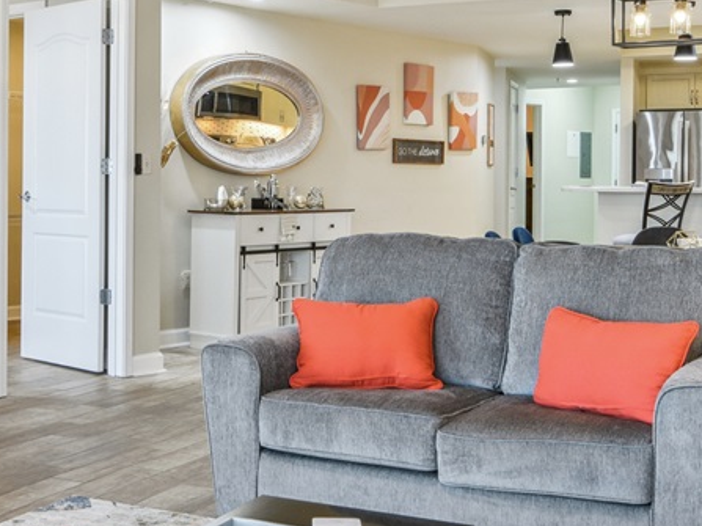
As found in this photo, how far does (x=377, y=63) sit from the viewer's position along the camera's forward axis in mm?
9464

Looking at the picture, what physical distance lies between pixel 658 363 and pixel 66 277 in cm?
410

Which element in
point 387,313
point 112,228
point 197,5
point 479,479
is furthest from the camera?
point 197,5

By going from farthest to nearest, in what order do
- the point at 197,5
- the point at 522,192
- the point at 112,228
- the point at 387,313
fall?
the point at 522,192
the point at 197,5
the point at 112,228
the point at 387,313

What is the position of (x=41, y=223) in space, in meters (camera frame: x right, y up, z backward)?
(-1.83, 0.23, -6.70)

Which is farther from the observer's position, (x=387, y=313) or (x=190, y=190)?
(x=190, y=190)

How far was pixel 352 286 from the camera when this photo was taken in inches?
159

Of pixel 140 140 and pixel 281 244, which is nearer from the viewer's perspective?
pixel 140 140

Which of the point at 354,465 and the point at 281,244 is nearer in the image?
the point at 354,465

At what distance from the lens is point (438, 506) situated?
3323 millimetres

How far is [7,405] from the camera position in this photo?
555 centimetres

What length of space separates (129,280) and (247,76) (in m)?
2.23

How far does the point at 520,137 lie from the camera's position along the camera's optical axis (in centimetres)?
1315

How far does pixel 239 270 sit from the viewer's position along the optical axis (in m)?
7.43

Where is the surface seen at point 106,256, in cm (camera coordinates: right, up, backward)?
(-137, 4, -636)

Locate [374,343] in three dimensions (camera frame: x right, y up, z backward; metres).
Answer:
(0.07, -0.25, -3.73)

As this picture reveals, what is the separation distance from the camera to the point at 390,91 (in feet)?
31.7

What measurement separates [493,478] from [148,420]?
8.19ft

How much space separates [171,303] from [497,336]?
13.7 ft

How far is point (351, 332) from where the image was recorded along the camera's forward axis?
3.75 metres

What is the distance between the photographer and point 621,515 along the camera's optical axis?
3125 millimetres

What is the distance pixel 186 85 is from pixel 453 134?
376 centimetres

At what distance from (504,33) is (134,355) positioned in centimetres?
477
